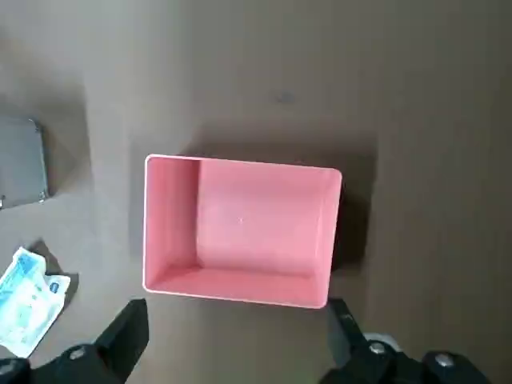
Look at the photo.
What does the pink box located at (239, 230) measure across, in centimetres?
32.2

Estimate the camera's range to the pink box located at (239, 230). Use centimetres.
61.5

